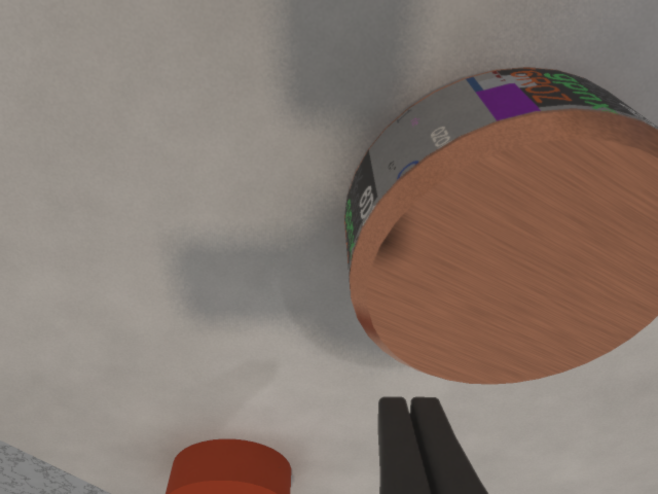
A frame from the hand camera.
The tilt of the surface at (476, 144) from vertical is 45 degrees.
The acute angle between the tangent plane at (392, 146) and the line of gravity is 0 degrees.
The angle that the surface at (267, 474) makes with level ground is 90 degrees.
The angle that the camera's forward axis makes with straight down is 38 degrees.
